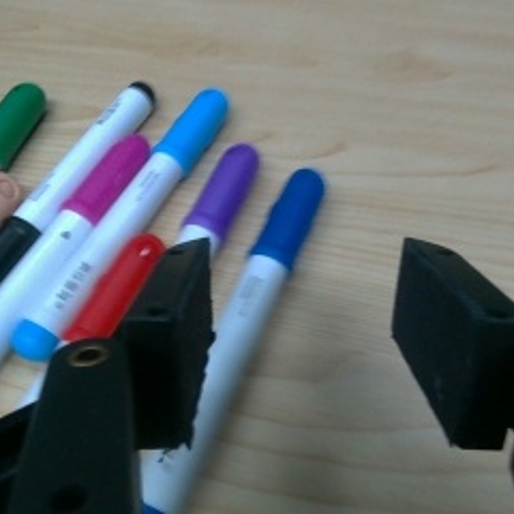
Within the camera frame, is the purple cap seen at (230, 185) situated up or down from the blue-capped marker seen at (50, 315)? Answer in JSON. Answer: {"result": "up"}
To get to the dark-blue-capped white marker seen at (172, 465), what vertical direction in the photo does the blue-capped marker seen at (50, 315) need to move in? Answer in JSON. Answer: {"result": "down"}
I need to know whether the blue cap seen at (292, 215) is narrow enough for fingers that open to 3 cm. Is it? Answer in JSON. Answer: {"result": true}
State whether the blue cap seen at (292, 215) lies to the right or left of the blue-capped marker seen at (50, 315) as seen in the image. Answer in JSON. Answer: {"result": "right"}
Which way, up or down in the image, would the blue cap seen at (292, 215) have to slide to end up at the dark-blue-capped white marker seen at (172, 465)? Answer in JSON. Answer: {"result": "down"}
